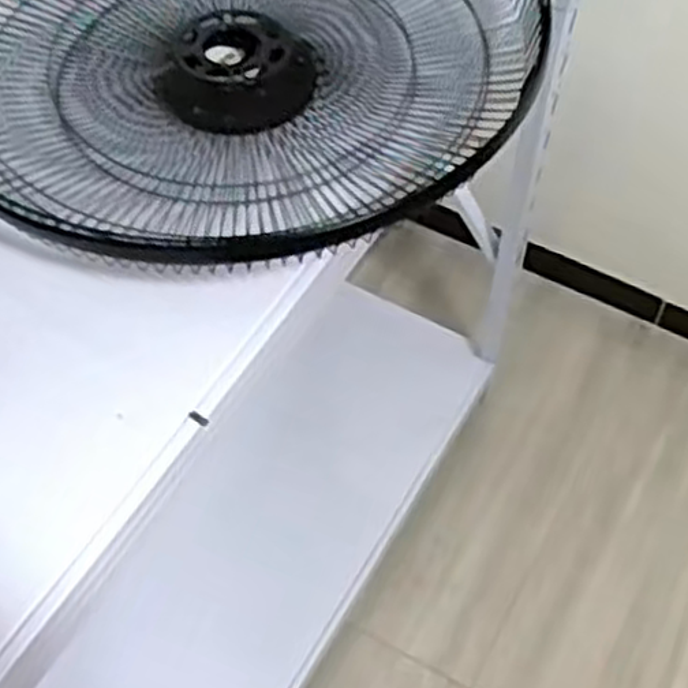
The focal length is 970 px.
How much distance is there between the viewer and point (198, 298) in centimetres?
86.1

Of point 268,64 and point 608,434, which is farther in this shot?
point 608,434

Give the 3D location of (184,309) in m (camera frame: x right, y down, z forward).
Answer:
(-0.135, -0.029, 0.843)

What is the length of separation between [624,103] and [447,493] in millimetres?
763

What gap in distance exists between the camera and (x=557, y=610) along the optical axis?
1.497 meters

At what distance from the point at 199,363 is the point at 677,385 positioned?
47.38 inches

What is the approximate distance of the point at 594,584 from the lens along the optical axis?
1527mm

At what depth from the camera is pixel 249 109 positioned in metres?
0.828

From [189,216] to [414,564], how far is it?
2.854ft

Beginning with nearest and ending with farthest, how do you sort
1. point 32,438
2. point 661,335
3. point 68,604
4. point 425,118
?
point 68,604 < point 32,438 < point 425,118 < point 661,335

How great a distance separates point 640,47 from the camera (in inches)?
65.20

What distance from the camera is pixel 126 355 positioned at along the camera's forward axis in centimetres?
77.1

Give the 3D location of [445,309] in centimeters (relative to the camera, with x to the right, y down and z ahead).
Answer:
(19.7, -6.6, 187.0)

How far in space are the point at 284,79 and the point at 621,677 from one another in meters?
1.061

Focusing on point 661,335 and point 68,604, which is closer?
point 68,604

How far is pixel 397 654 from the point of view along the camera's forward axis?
1454 mm

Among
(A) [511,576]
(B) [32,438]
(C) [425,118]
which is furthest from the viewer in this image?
(A) [511,576]

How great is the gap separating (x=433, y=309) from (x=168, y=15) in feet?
3.573

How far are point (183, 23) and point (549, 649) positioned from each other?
106.3cm

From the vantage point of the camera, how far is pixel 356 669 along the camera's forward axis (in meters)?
1.444

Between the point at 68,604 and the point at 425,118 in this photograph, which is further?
the point at 425,118

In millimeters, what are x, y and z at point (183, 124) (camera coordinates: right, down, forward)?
(-133, -182, 828)

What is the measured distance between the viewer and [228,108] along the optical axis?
828 mm
